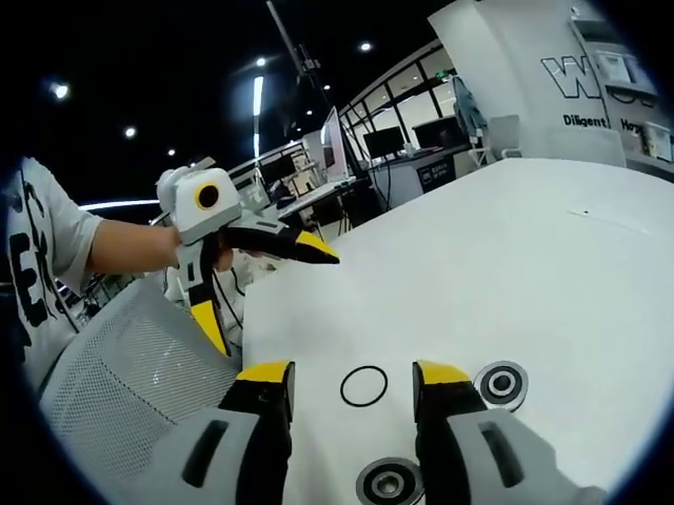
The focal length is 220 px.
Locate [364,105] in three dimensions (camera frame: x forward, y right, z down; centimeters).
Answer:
(393.0, 38.0, -324.0)

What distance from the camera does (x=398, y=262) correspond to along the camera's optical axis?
343 mm

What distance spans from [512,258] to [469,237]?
0.323 feet

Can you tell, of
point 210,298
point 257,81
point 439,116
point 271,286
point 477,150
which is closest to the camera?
point 210,298

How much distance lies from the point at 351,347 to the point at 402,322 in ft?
0.200

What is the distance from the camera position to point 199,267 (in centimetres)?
17.3

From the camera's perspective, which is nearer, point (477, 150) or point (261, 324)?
point (261, 324)

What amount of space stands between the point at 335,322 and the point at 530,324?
0.220m

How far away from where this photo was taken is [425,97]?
2766 mm

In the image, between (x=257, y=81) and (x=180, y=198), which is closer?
(x=180, y=198)

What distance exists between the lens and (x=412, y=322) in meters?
0.219

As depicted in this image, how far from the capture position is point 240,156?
4281 mm

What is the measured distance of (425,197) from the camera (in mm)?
607

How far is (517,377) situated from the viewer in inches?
3.94

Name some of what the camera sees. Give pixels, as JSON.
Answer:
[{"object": "ring", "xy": [363, 386]}]

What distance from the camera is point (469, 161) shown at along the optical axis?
191.8cm

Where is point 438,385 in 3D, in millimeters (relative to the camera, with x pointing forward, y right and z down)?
(69, 35, 48)

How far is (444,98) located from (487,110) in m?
1.353
